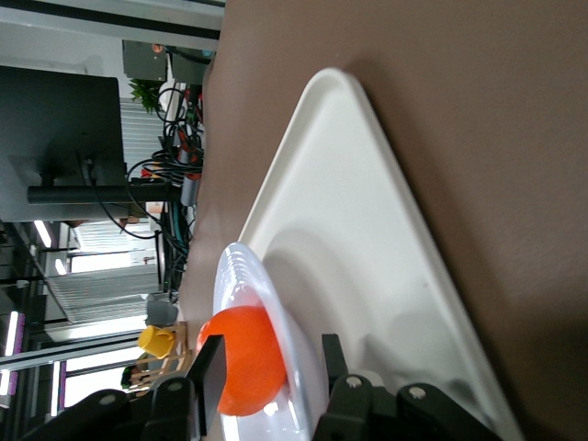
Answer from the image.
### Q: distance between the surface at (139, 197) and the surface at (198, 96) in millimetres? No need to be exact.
372 mm

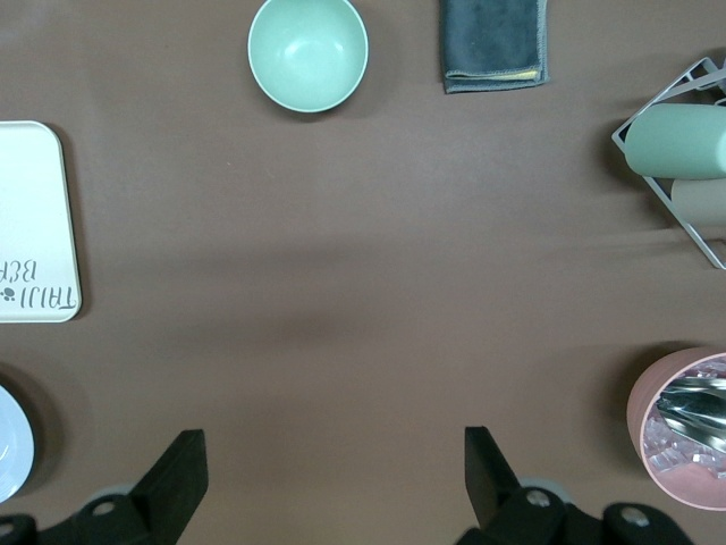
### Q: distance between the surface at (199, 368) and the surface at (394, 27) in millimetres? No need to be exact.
516 mm

